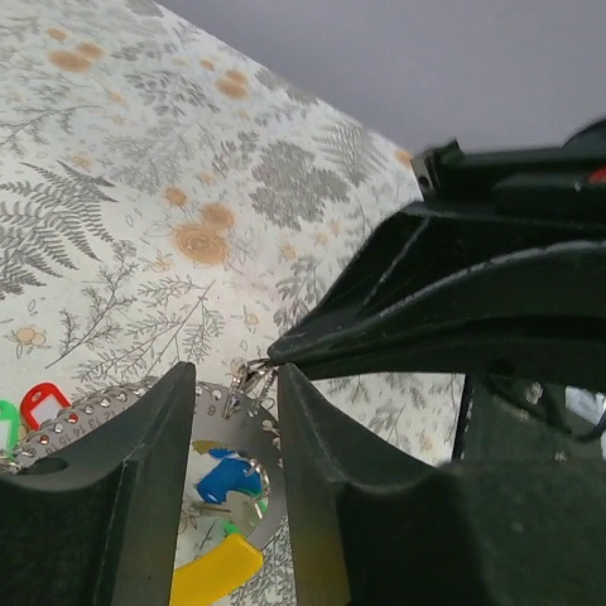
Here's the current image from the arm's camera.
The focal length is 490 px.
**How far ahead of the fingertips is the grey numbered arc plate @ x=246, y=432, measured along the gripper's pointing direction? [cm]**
0.6 cm.

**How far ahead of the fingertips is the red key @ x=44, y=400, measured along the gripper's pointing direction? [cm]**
4.4 cm.

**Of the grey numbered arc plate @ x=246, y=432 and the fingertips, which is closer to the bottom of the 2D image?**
The grey numbered arc plate @ x=246, y=432.

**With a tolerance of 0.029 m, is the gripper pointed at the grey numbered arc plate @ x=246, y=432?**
No.

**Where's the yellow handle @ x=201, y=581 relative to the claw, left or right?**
Left.

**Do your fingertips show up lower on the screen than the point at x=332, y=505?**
No.

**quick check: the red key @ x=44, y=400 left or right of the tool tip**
Left.

